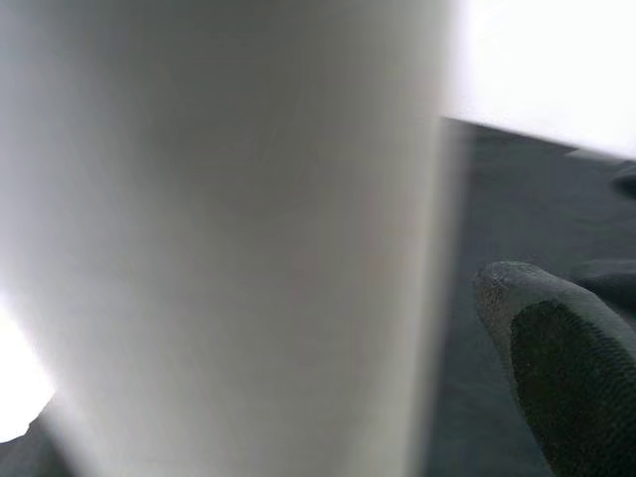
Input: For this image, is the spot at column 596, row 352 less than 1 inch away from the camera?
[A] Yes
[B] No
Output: [B]
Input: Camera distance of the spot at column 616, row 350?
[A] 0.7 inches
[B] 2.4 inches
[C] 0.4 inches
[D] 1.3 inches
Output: [B]
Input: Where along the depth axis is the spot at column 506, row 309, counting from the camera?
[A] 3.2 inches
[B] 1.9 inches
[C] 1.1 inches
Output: [A]
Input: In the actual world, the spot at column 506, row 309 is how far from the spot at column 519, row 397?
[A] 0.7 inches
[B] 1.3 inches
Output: [A]
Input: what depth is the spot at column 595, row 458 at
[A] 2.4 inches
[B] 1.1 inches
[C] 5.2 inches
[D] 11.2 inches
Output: [A]
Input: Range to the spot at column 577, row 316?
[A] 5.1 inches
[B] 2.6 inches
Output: [B]
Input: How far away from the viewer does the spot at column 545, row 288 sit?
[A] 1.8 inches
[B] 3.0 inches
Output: [B]
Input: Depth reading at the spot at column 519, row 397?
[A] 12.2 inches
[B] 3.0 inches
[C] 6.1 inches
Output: [B]
